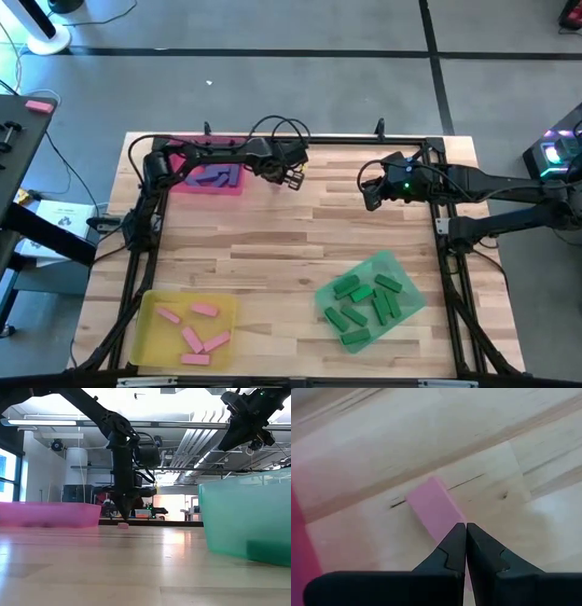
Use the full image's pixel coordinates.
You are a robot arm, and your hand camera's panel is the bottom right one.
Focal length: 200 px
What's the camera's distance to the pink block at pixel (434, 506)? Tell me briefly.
That's 133 millimetres.

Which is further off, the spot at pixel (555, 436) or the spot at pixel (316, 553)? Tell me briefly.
The more distant is the spot at pixel (316, 553).

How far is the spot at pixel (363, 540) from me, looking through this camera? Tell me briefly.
Roughly 144 millimetres.

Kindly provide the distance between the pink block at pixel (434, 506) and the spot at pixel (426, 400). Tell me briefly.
I get 73 millimetres.

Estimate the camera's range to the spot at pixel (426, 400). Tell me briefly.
Looks like 135 millimetres.

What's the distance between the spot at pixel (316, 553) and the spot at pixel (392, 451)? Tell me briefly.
About 93 millimetres, straight-line.

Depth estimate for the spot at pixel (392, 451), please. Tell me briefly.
About 139 millimetres.

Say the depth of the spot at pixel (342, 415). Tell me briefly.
Close to 144 millimetres.

